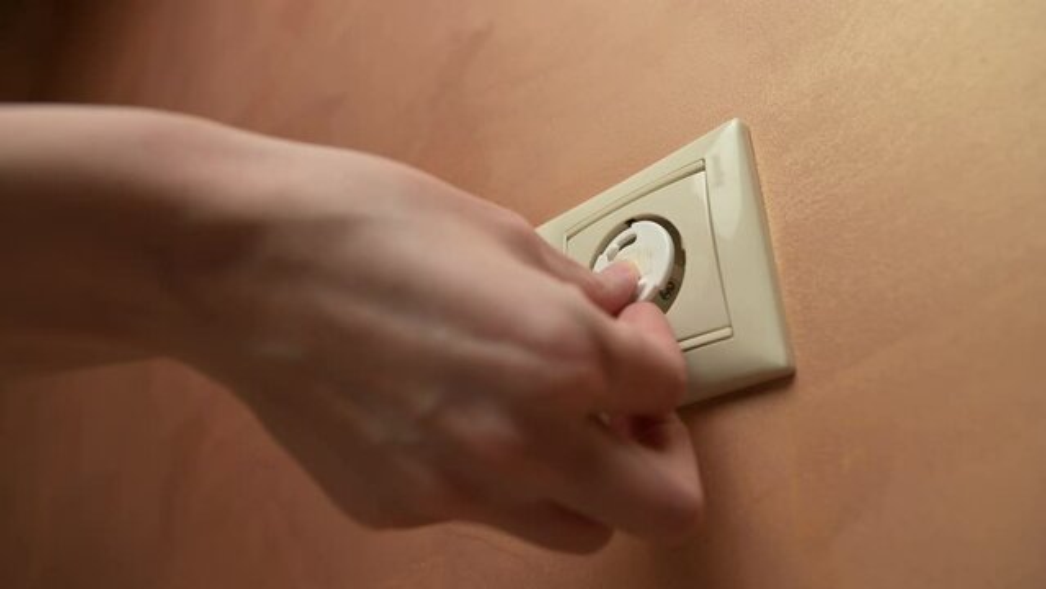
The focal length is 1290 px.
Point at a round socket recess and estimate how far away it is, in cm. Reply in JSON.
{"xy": [644, 256], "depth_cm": 44.4}
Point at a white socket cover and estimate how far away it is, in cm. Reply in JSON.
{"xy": [707, 257], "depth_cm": 42.8}
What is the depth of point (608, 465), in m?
0.353
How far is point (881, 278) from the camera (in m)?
0.395
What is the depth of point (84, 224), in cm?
35.2
